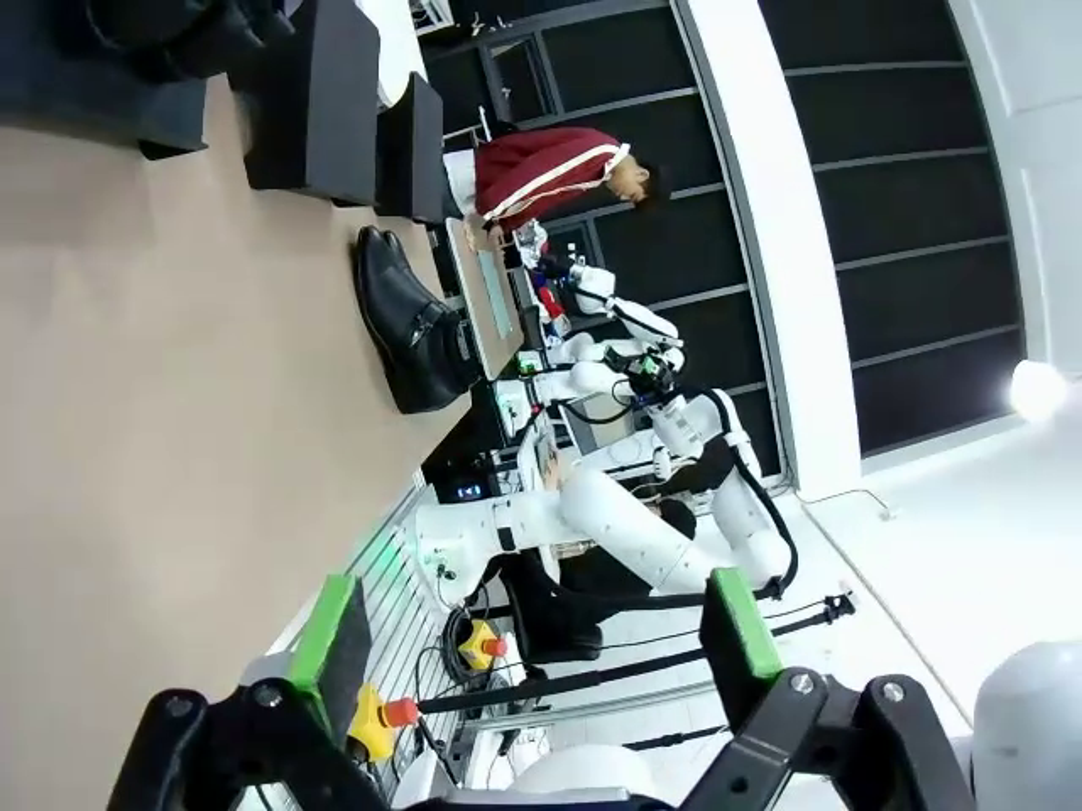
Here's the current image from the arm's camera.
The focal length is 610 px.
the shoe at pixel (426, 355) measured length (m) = 0.261
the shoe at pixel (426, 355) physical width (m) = 0.112
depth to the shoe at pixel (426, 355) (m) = 0.808
